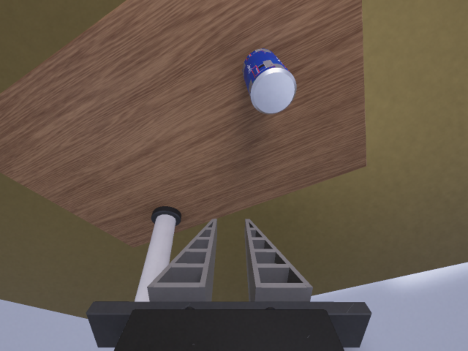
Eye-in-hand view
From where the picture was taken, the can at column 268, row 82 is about 27.9 centimetres away.
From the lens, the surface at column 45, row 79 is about 36.8 centimetres away.
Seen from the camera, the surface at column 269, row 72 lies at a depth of 27.2 centimetres.
